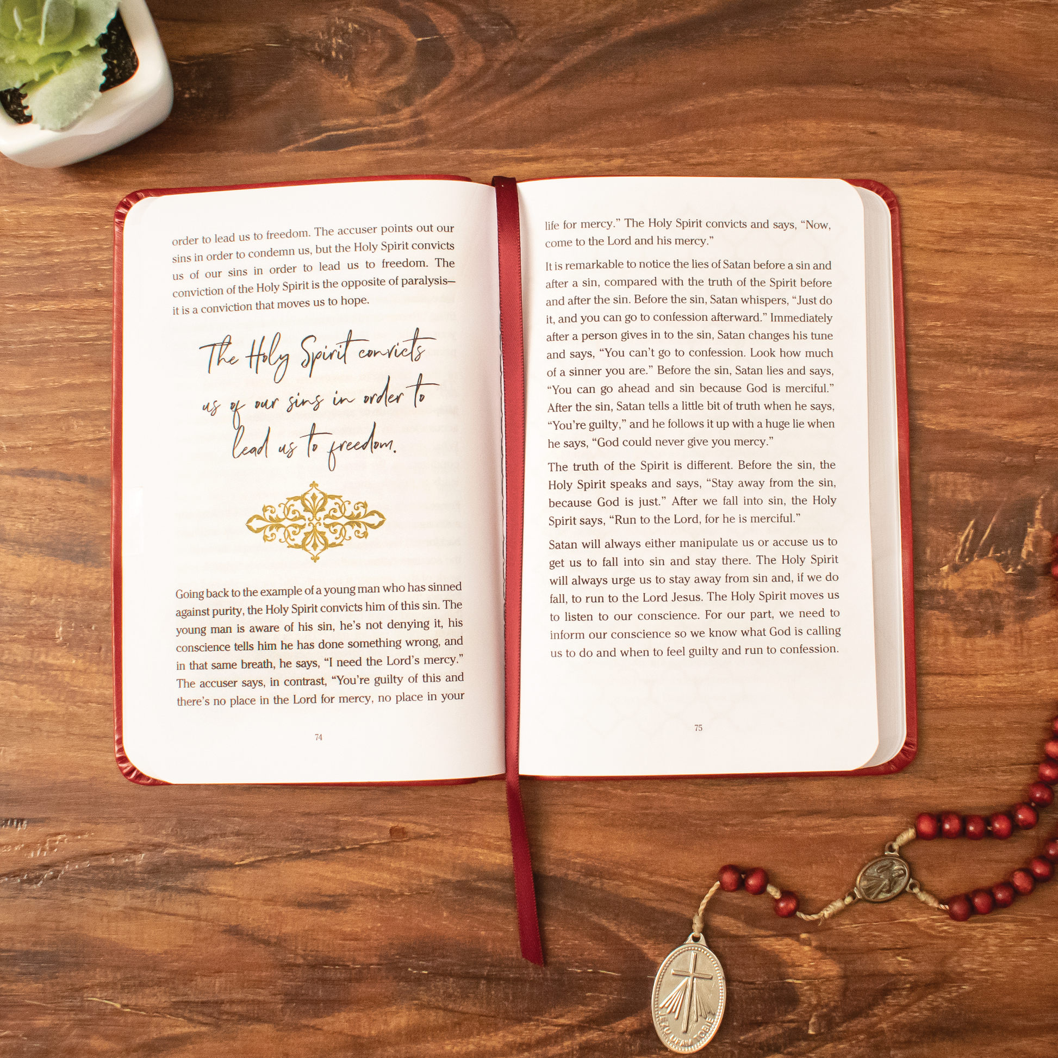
5 inches of clearance, enough for the open book?
(A) Yes
(B) No

B

What's the spatial distance between the left page located at <309, 484> and the red satin ribbon bookmark located at <513, 547>?
(A) 4.9 inches
(B) 2.5 inches

B

Ignore everything else; how wide is the left page located at <309, 484>?
(A) 6.9 inches
(B) 10.5 inches
(C) 4.5 inches

C

